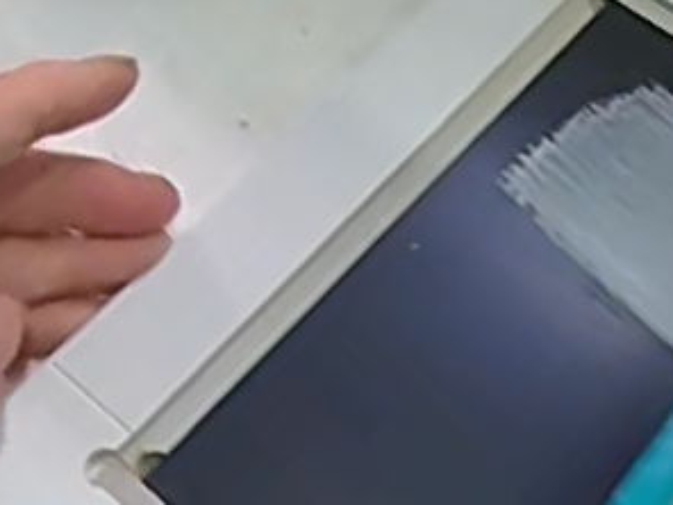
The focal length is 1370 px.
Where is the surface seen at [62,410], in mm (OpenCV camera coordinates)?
(-62, 35, 313)

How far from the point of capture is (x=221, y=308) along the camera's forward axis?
0.328 meters

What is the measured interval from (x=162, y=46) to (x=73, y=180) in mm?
76

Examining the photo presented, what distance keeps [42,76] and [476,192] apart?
0.385ft

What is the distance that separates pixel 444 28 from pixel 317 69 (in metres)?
0.037

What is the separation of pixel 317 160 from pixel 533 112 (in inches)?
2.33

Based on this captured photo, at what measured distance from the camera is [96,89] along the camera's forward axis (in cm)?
29.5

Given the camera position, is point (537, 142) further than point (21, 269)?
Yes

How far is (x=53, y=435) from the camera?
1.015 feet

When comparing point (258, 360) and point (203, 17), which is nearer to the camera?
point (258, 360)

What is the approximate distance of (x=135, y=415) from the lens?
0.316m

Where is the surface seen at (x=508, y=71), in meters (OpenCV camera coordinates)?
(0.046, -0.049, 0.367)

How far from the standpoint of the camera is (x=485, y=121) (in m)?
0.360

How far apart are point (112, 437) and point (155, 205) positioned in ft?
0.180

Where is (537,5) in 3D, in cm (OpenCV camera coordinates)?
(5.6, -6.8, 37.8)

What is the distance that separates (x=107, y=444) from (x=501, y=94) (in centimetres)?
13.8

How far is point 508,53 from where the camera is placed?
371 mm

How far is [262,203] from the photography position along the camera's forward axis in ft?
1.128

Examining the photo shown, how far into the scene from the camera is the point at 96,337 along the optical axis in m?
0.322

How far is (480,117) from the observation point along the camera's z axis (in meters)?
0.361

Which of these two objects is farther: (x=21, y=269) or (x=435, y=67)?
(x=435, y=67)
